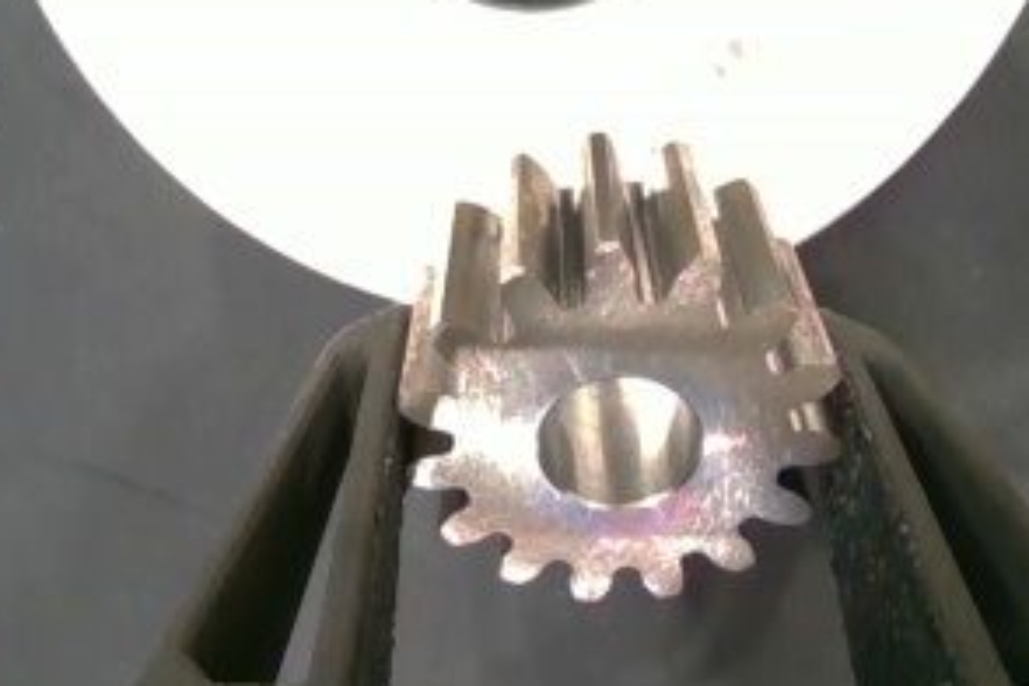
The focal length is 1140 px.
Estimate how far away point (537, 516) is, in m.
0.109
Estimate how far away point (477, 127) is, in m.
0.157
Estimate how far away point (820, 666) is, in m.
0.209
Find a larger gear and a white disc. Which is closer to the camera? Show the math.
Larger gear: pixel (617, 365), depth ≈ 10.0 cm
White disc: pixel (327, 89), depth ≈ 15.4 cm
Depths: 10.0 < 15.4
Closer to the camera: larger gear
